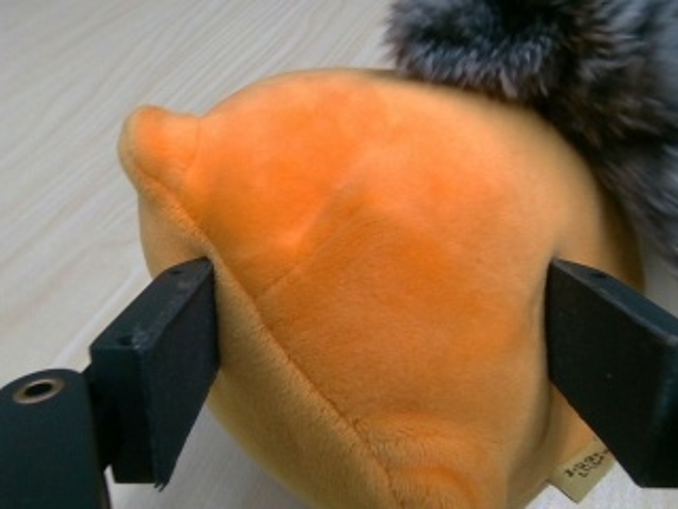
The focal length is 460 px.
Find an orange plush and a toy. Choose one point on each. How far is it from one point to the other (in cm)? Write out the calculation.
Orange plush: at (380, 198), depth ≈ 8.4 cm
Toy: at (651, 77), depth ≈ 9.1 cm
Offset in the image plane ≈ 6.0 cm
Depth offset = 9.1 − 8.4 = 0.7 cm
Straight-line distance = √(offset in the image plane² + depth offset²) = √(6.0² + 0.7²) = 6.0 cm
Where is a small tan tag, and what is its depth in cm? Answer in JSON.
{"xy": [583, 471], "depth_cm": 10.3}
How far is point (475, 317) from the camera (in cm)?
8.3
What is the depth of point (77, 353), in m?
0.180
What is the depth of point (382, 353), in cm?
8.1
